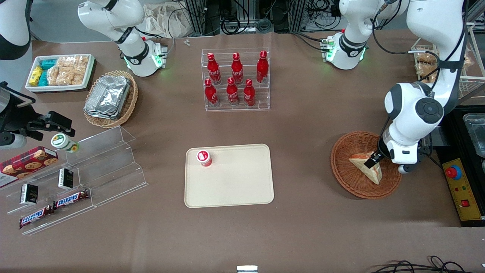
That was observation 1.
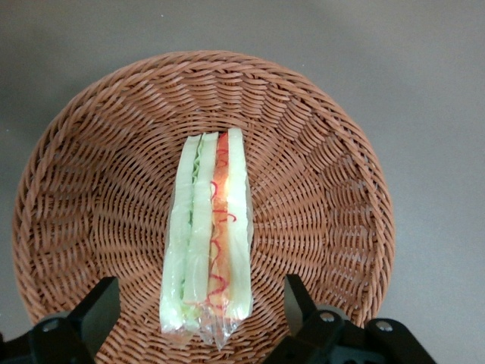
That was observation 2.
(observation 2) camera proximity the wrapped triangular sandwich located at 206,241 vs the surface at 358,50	the wrapped triangular sandwich located at 206,241
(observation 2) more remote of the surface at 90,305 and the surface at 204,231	the surface at 204,231
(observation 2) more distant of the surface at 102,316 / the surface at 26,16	the surface at 26,16
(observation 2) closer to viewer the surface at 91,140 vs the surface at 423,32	the surface at 91,140
